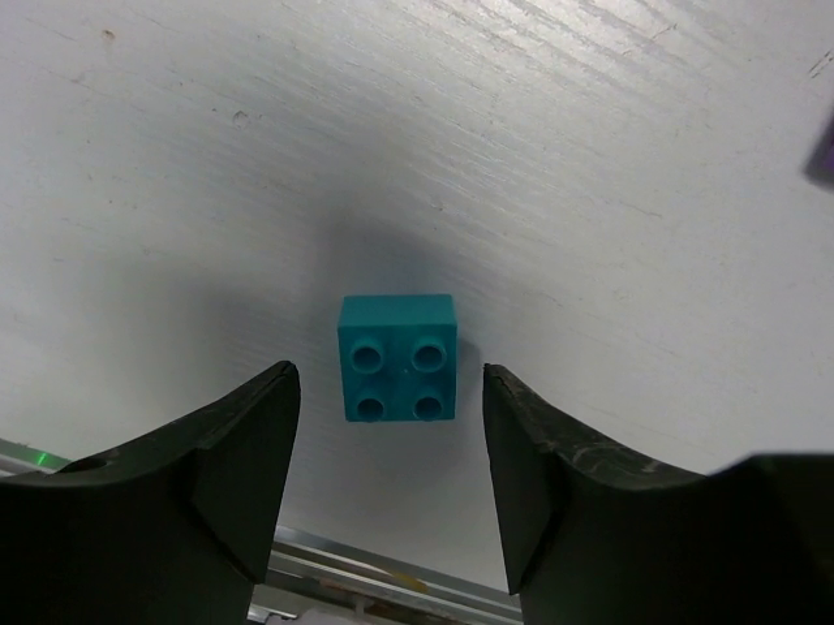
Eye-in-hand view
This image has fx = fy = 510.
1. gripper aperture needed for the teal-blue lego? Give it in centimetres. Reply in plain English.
About 3.1 centimetres, judging by the image.
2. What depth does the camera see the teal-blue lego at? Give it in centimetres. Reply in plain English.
13.3 centimetres from the camera.
